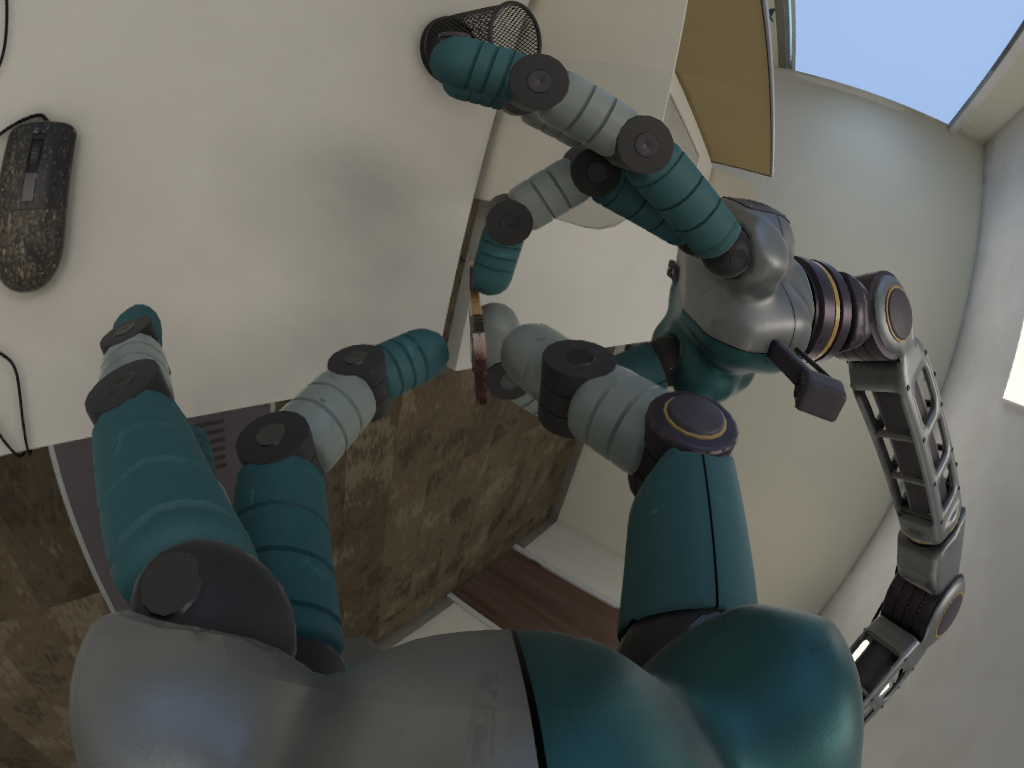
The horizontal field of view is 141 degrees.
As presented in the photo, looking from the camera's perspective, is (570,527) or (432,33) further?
(570,527)

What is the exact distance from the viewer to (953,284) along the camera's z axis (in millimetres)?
1693

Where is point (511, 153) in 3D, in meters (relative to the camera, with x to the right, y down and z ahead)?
(-0.001, -0.278, 0.450)

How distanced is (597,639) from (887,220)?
3.67 metres

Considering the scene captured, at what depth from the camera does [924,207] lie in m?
1.73

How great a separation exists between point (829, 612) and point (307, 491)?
3850 mm

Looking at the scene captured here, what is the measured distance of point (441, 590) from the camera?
2538 millimetres

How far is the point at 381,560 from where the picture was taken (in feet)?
6.10

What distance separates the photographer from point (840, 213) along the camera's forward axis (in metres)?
2.15

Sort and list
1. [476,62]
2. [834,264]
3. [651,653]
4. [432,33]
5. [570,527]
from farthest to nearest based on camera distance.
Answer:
[570,527] → [834,264] → [432,33] → [476,62] → [651,653]

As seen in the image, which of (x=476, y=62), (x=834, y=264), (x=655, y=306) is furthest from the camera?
(x=834, y=264)

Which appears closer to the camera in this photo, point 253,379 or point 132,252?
point 132,252

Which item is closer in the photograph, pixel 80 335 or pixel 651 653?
pixel 651 653

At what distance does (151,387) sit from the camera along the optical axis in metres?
0.08

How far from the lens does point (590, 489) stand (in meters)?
3.59

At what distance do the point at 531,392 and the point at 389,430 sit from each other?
1.52 meters

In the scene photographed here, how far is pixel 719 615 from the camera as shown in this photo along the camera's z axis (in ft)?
0.19

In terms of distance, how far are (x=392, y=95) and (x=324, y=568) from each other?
16.03 inches

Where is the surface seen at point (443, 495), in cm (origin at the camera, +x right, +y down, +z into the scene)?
(-36.1, 58.8, 212.1)

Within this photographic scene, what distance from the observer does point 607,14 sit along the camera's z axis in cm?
34.8

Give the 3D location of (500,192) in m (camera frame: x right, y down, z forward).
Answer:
(-0.014, -0.231, 0.466)

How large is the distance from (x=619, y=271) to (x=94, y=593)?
5.828ft

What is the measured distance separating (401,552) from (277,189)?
2026 millimetres
